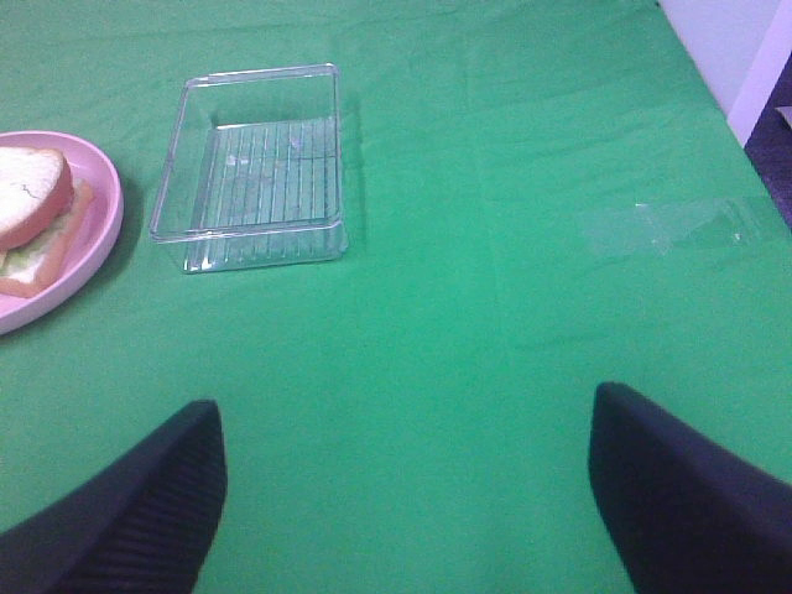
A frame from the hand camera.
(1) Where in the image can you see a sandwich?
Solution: [31, 212]
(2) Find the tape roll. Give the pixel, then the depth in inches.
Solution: Not found
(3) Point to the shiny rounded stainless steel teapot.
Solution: Not visible
